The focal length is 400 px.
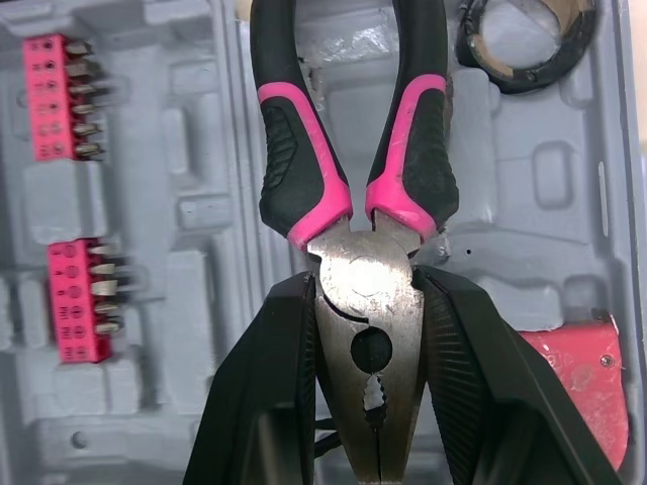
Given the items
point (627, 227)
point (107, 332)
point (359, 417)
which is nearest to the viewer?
point (359, 417)

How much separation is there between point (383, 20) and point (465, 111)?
4.6 cm

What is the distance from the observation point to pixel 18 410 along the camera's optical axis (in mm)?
158

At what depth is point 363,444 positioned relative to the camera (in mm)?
86

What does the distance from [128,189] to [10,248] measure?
55 millimetres

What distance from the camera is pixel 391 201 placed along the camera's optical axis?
88 mm

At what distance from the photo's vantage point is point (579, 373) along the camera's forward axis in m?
0.13

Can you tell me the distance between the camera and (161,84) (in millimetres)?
152

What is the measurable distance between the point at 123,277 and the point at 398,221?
11.8cm

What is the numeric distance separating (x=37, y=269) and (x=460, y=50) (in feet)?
0.60

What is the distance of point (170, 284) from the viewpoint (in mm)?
144

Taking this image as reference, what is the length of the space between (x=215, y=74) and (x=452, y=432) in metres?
0.14

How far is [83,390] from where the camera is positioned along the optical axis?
0.15 meters

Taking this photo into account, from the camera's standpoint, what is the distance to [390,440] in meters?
0.09

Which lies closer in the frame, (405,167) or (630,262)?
(405,167)

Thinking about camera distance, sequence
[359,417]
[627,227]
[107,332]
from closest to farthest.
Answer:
[359,417] < [627,227] < [107,332]

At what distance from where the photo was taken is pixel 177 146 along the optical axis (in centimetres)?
15.0

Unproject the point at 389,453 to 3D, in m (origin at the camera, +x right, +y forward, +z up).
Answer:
(0.013, 0.087, -0.046)

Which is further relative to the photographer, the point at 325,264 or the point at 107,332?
the point at 107,332

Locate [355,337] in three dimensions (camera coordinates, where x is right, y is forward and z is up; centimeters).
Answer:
(0.6, 8.6, -2.0)

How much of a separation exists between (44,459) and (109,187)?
0.375ft

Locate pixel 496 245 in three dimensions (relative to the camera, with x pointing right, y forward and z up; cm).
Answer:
(6.0, 14.1, 0.0)

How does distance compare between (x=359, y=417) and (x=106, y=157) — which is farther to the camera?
(x=106, y=157)
